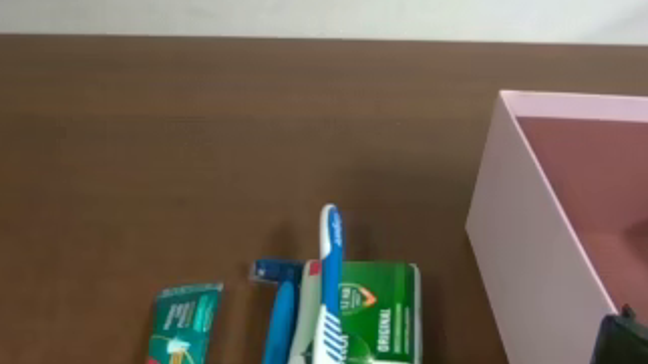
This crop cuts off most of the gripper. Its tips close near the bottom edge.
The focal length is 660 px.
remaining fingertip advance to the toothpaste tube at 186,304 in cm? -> 17.1cm
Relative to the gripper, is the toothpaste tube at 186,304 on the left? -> Yes
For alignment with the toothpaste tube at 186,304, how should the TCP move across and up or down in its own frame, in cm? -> 4.4cm left, 14.1cm down
